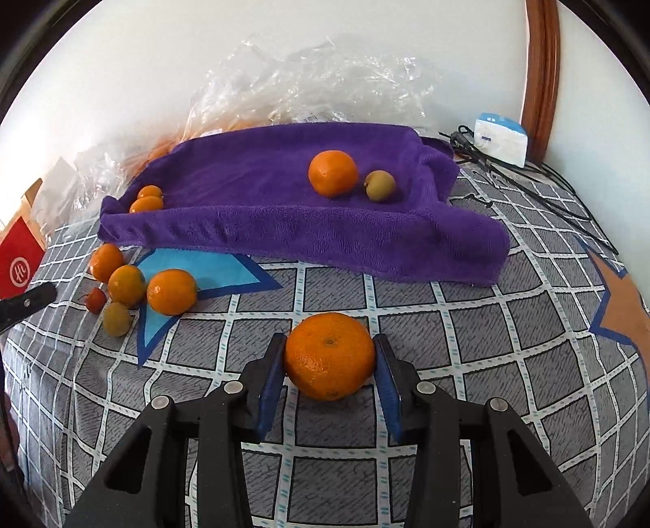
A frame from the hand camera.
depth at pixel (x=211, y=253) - 18.2 centimetres
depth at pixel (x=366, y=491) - 7.7 centimetres
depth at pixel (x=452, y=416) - 5.9 centimetres
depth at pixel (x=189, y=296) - 14.1 centimetres
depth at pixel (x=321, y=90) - 31.6 centimetres
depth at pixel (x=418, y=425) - 6.2 centimetres
